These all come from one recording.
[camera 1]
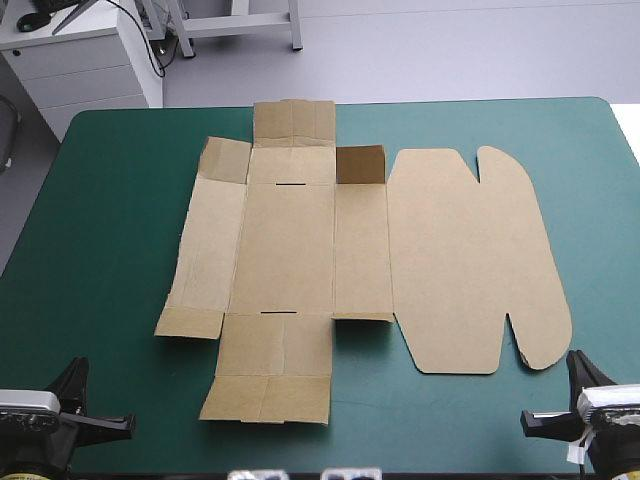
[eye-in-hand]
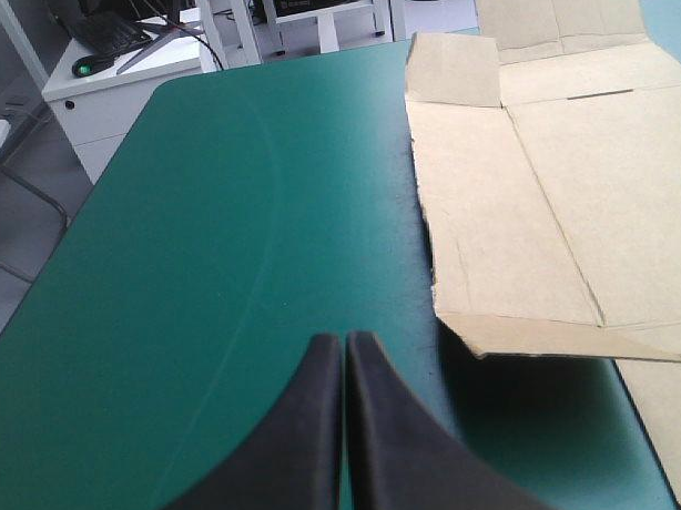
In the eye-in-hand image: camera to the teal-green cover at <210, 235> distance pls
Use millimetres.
461 millimeters
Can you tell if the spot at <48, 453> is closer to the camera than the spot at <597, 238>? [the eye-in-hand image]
Yes
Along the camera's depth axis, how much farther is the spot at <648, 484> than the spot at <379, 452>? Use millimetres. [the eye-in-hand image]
188 millimeters
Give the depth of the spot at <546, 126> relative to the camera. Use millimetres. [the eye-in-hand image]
495 millimeters
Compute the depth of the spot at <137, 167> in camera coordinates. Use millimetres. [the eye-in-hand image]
570 millimeters
